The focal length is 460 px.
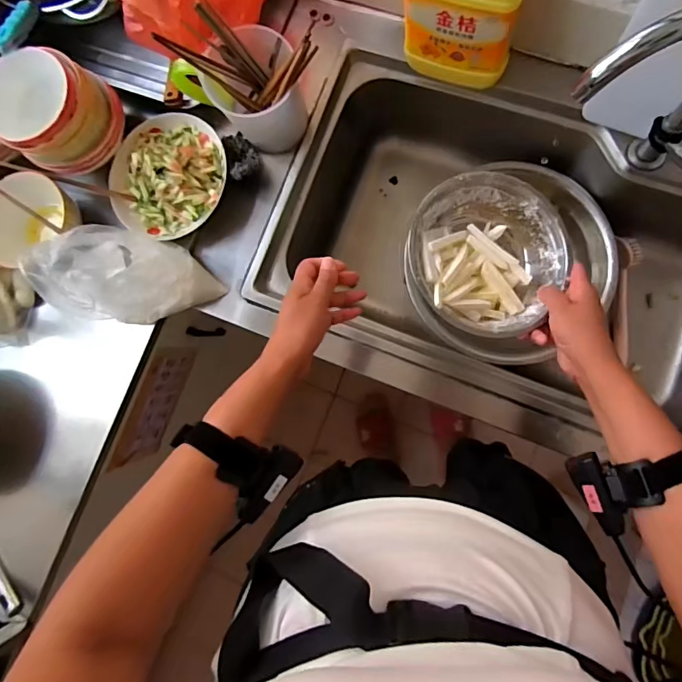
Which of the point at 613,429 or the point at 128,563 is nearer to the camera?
the point at 128,563

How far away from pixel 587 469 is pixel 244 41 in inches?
26.18

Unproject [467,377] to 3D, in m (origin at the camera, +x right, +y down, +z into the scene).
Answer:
(0.196, 0.050, 0.704)

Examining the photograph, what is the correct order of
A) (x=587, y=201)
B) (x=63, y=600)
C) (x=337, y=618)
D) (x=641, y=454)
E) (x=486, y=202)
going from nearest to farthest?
(x=337, y=618) < (x=63, y=600) < (x=641, y=454) < (x=486, y=202) < (x=587, y=201)

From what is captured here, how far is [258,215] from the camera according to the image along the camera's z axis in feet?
2.601

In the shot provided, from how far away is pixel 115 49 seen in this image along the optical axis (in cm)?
83.1

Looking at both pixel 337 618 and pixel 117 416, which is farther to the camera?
pixel 117 416

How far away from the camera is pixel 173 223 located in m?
0.734

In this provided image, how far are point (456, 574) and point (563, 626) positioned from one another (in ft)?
0.269

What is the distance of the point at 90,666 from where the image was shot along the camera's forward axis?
1.081ft

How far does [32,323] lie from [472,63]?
31.62 inches

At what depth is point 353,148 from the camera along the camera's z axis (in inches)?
35.16

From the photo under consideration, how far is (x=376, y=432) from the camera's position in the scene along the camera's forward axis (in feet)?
4.717

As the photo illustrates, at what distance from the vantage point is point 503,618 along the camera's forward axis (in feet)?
1.110

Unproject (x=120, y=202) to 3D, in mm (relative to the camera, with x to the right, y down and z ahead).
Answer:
(-345, -226, 748)

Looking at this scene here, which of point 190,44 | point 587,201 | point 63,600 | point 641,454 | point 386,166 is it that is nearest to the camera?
point 63,600

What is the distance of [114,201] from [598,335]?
71.7cm

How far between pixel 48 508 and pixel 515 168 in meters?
0.925

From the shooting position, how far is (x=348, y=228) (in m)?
0.919

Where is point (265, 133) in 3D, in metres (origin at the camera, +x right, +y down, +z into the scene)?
(-0.117, -0.330, 0.709)

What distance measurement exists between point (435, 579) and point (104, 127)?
75.2 cm

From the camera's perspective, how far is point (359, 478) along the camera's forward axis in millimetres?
972

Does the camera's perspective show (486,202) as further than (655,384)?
No
